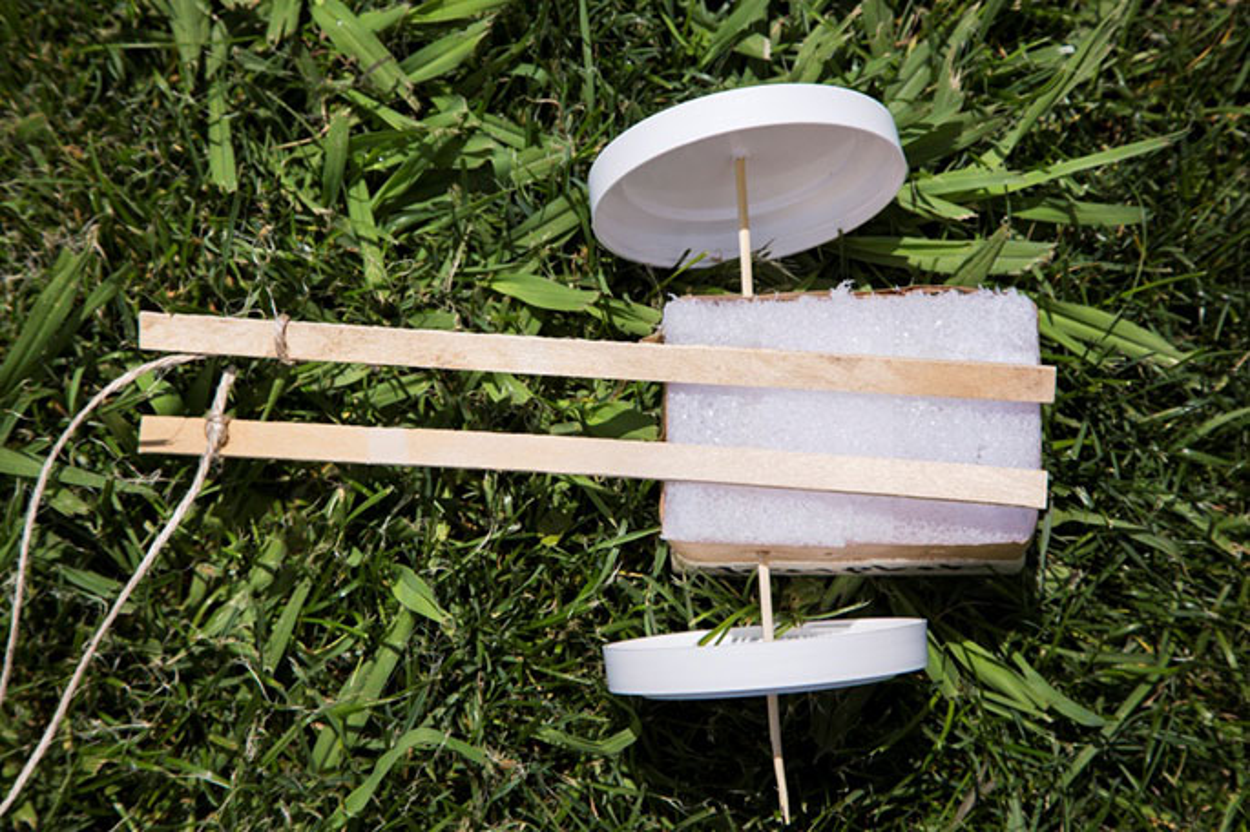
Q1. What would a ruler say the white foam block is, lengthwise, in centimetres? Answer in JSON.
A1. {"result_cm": 9.1}

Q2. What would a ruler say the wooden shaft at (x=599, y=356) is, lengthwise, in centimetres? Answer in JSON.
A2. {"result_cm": 21.8}

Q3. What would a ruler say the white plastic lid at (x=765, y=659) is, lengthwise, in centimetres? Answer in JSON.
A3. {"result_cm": 7.2}

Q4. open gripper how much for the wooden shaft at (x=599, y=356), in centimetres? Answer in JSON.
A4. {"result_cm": 0.7}

